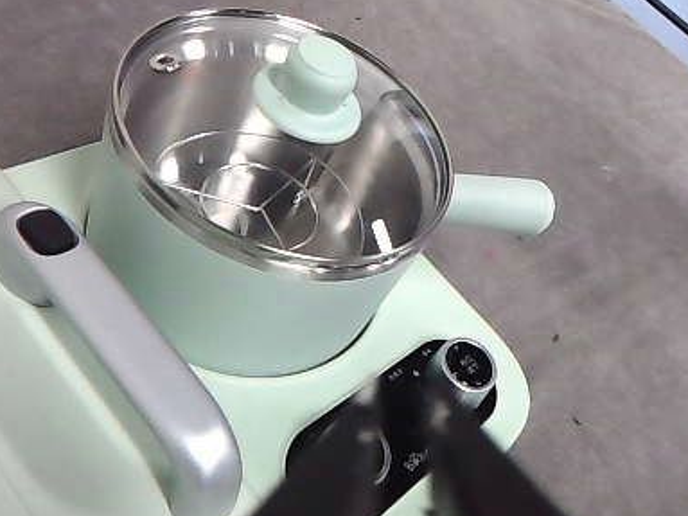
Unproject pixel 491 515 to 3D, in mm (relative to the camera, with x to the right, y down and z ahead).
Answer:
(15, 27, 85)

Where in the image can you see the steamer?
[277,220]

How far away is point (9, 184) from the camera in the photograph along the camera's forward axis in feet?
1.21

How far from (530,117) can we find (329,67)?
416 millimetres

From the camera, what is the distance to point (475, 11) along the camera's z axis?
0.79m

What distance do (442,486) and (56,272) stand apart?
232mm

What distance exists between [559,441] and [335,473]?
43.4cm

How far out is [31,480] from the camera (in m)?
0.29

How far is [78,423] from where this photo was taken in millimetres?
311

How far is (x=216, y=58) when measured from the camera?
15.15 inches

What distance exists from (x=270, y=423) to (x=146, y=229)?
0.343 ft

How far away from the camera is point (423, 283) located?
0.46 metres

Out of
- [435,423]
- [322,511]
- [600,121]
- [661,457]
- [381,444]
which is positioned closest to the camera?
[322,511]

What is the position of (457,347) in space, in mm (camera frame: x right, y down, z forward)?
(58, 46, 416)

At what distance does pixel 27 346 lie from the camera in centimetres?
32.3

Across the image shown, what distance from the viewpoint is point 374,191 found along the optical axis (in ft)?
1.28

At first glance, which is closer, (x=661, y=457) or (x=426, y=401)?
(x=426, y=401)

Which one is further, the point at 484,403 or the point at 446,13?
the point at 446,13
